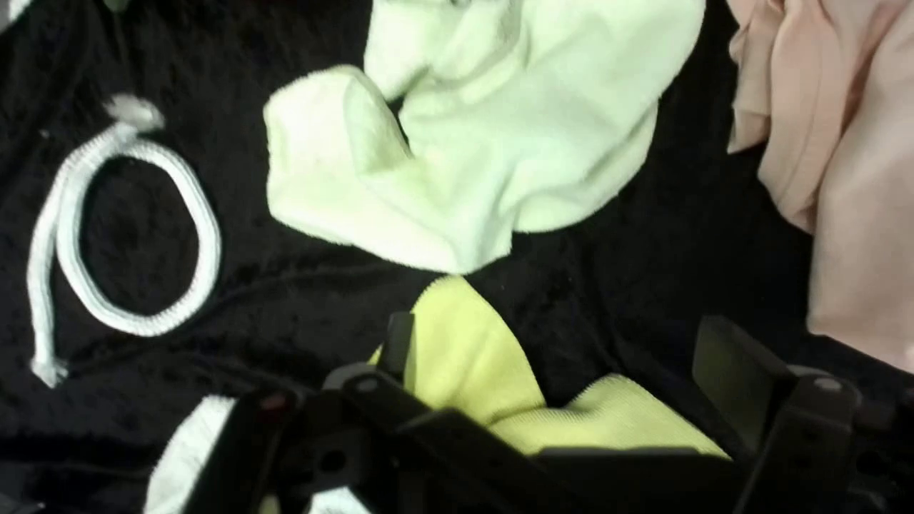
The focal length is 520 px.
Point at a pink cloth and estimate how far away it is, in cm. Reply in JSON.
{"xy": [820, 51], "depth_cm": 21.8}
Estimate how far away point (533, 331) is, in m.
0.321
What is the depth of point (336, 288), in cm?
34.5
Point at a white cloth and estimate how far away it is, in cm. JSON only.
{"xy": [531, 77], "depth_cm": 23.9}
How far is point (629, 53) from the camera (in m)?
0.241
